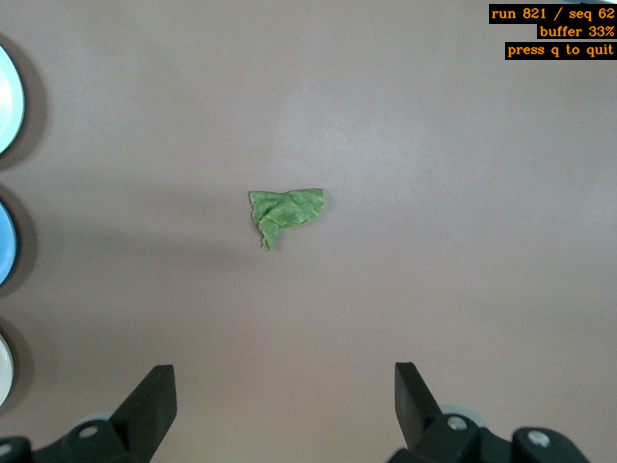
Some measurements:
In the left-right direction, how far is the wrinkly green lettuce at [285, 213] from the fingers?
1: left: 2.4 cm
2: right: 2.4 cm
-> 1
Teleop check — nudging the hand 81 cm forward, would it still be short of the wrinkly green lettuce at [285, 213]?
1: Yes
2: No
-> 2
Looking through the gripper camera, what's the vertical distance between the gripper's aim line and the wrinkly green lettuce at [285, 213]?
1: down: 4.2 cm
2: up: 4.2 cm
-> 2
